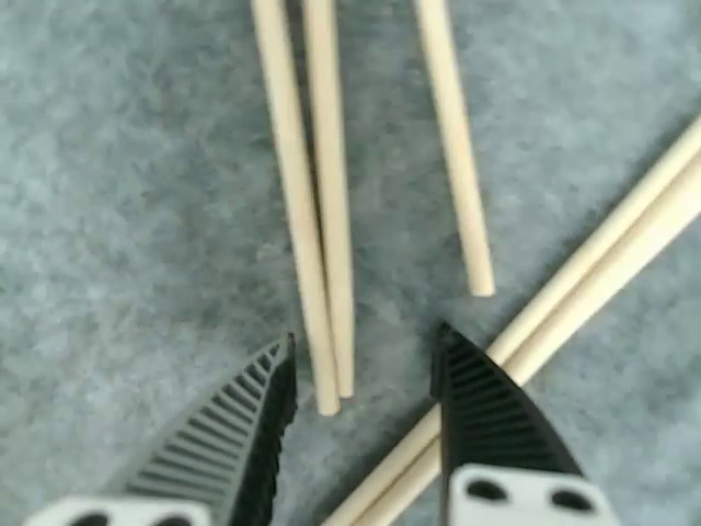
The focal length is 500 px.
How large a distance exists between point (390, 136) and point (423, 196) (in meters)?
0.02

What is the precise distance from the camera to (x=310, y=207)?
0.12 meters

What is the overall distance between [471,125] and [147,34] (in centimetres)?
7.4

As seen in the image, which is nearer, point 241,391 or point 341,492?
point 241,391

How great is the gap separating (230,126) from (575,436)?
122 mm

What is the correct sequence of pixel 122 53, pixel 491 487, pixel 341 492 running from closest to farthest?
pixel 491 487, pixel 122 53, pixel 341 492

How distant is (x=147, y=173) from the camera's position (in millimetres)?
119

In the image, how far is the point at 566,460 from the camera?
82mm

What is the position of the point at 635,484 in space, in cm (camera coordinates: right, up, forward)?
(8.4, -6.5, 14.3)

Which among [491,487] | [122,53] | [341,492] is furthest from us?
[341,492]

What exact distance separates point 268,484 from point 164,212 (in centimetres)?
6.8

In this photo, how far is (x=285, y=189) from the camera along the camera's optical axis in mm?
117

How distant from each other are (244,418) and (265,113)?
66 millimetres

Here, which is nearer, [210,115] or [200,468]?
[200,468]

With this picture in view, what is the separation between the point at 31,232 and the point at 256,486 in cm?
8.6

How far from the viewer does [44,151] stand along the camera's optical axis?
117mm

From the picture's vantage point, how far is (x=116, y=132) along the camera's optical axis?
11.5cm

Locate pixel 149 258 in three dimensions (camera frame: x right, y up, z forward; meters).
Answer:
(-0.049, 0.000, 0.127)

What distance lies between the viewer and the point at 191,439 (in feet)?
0.29

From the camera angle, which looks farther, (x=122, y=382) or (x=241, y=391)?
(x=122, y=382)

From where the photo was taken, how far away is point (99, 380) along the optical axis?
0.464ft

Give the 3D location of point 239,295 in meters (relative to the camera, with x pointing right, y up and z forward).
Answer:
(-0.027, -0.010, 0.131)

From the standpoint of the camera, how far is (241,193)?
0.12 meters
